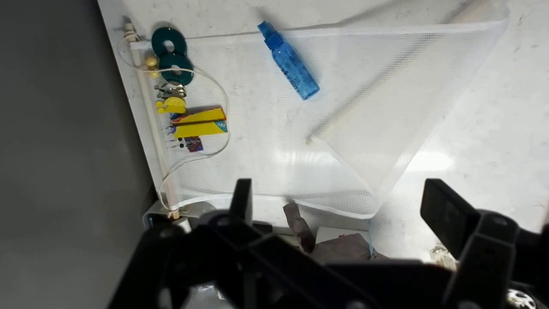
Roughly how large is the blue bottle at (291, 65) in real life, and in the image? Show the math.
True size ≈ 12.5 cm
Endpoints: (262, 22), (312, 95)
Apparent size = √((312 − 262)² + (95 − 22)²) = 88 px
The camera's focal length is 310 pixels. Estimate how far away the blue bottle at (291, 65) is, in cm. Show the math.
Distance from the camera = focal length × true size / apparent size = 310 × 12.5 / 88 = 44.0 cm
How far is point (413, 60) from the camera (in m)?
0.43
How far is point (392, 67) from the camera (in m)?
0.44
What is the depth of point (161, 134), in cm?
55.9
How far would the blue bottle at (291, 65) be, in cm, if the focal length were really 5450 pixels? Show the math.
Distance from the camera = focal length × true size / apparent size = 5450 × 12.5 / 88 = 774.1 cm
